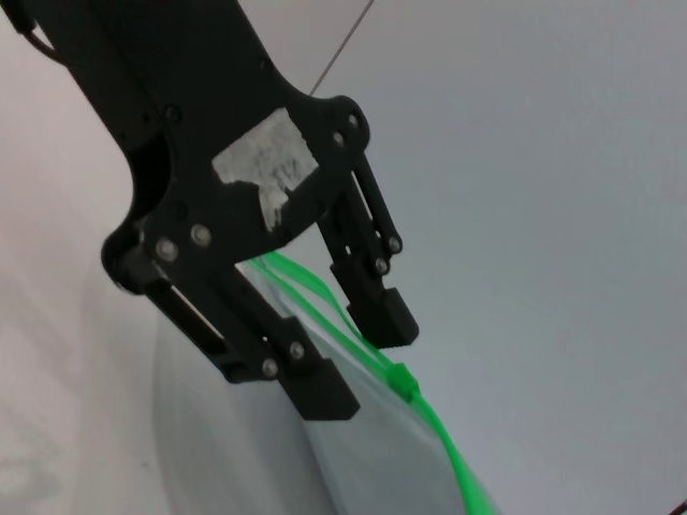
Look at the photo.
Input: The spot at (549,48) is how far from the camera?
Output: 46.0cm
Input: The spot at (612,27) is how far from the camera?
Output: 43.5cm
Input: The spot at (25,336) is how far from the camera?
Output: 31.4cm
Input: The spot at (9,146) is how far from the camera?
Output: 38.2cm
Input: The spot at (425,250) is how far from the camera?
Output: 51.1cm
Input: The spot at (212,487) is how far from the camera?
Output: 33.8cm
